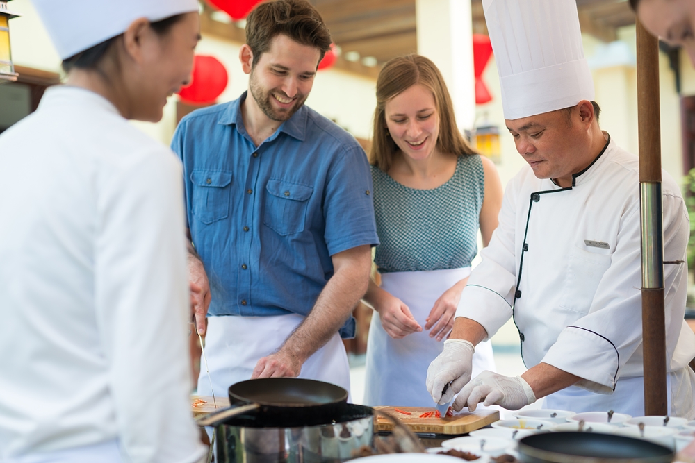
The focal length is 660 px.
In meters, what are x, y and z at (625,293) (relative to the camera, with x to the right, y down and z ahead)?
(0.72, 0.16, 1.71)

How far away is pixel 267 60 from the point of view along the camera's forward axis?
2.00 m

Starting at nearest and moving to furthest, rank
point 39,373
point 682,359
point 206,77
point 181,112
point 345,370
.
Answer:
point 39,373 → point 682,359 → point 345,370 → point 206,77 → point 181,112

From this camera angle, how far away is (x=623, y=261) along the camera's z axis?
5.67 feet

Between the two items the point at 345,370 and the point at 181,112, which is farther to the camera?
the point at 181,112

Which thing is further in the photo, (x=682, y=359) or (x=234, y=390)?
(x=682, y=359)

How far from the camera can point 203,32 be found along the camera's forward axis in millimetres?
6316

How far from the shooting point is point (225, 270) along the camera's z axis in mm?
2092

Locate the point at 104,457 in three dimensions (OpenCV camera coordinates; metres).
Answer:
(-0.33, 0.31, 0.90)

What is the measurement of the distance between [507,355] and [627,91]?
4070 mm

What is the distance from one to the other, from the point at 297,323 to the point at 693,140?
8.50m

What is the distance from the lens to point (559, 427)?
1345 mm

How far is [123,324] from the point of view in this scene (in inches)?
33.2

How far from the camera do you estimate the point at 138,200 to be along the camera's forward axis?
849 millimetres

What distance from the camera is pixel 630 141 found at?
8.73m

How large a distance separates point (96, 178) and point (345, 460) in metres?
0.64

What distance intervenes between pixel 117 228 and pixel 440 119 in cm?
185

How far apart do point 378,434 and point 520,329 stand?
74 cm

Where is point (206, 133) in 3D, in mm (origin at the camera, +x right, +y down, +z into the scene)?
(-477, -331, 2213)

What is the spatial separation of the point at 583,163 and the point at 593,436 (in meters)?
1.04

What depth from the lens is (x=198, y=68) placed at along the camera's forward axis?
4680mm

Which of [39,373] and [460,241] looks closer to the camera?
[39,373]

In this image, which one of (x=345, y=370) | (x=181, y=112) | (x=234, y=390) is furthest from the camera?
(x=181, y=112)
